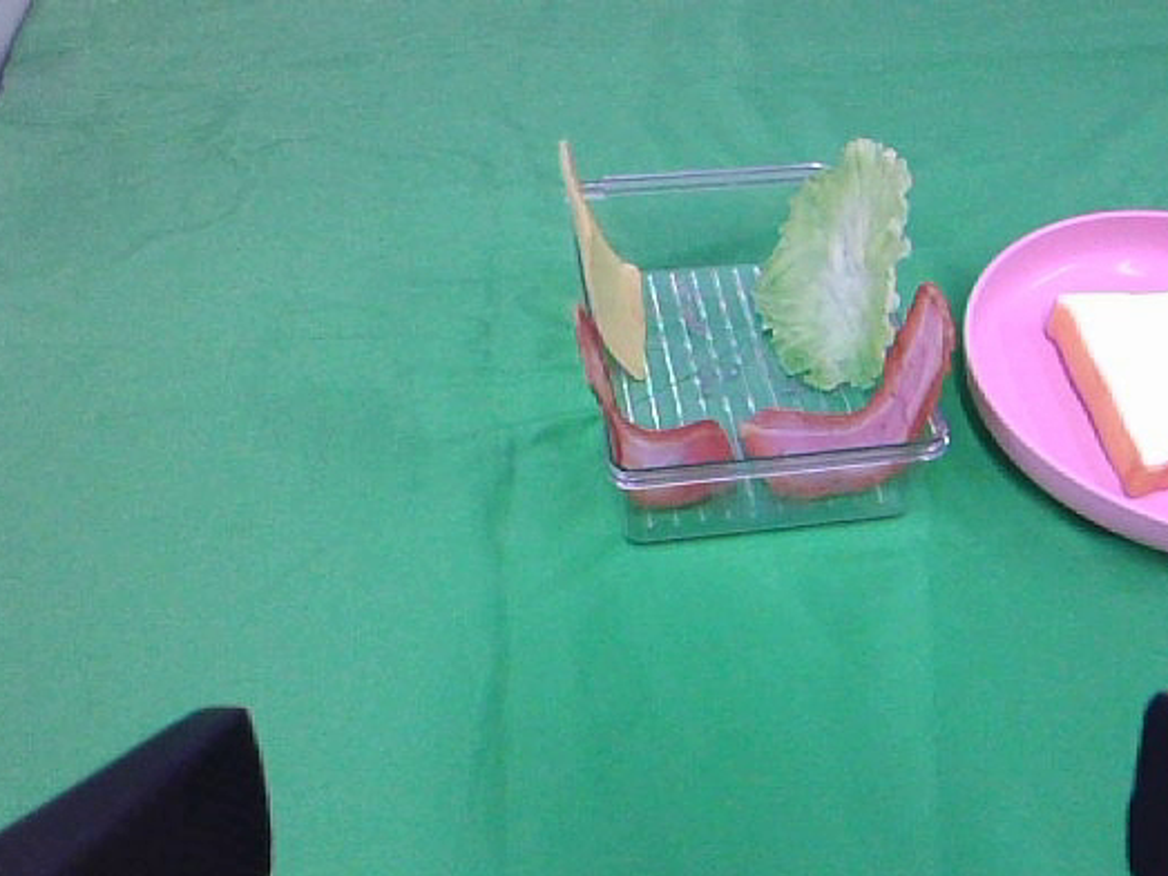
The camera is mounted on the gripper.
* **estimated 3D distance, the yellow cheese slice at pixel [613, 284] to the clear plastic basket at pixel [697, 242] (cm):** 7.0
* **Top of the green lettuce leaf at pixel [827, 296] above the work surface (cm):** 9.3
